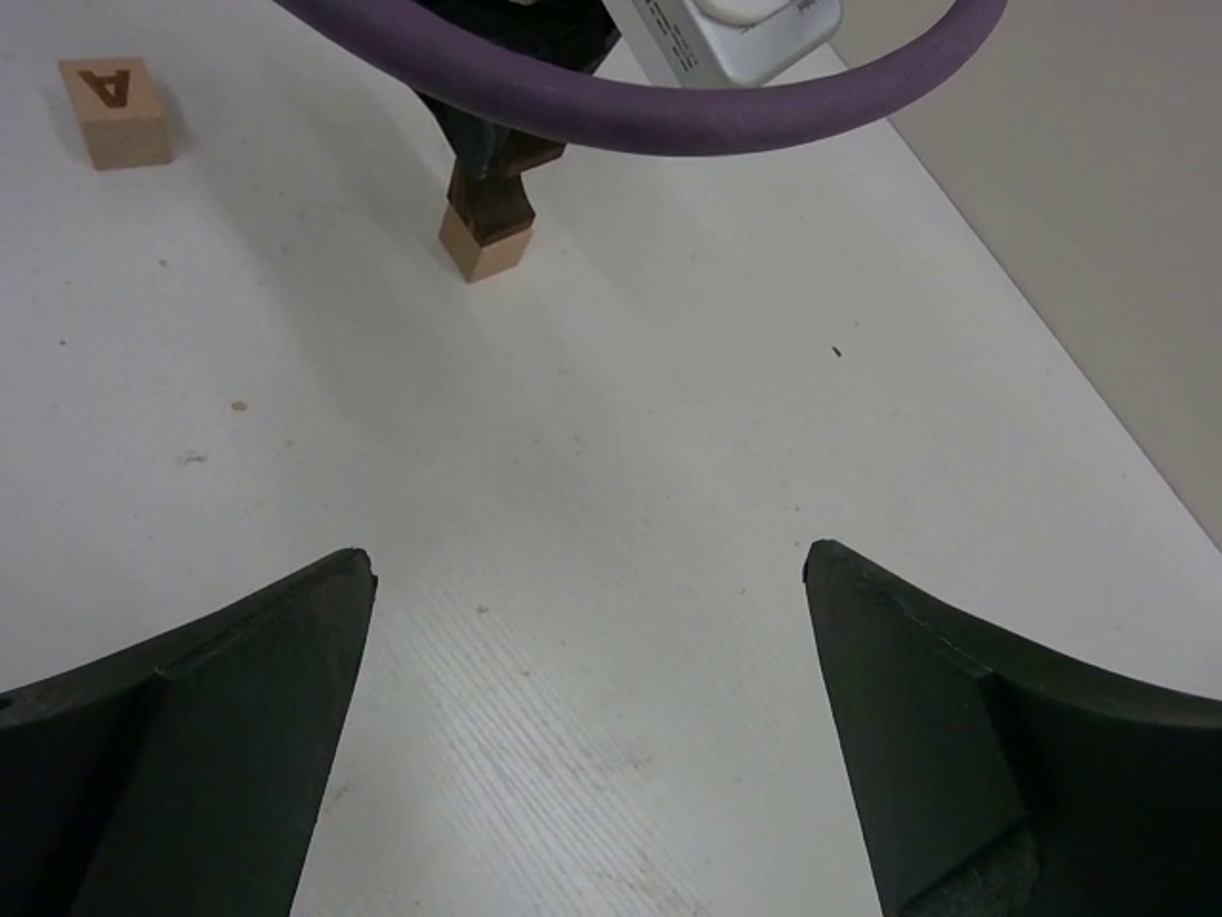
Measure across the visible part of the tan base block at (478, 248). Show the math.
Actual size ≈ 4.0 cm
Edges: (440, 239), (521, 260)
Apparent size = √((521 - 440)² + (260 - 239)²) = 84 px
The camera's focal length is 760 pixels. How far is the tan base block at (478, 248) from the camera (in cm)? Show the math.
Distance = focal length × actual size / apparent size = 760 × 4.0 / 84 = 36.2 cm
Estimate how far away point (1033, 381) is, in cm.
51.1
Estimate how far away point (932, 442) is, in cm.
45.3
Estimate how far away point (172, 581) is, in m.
0.275
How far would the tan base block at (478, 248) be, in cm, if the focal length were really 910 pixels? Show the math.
Distance = focal length × actual size / apparent size = 910 × 4.0 / 84 = 43.3 cm
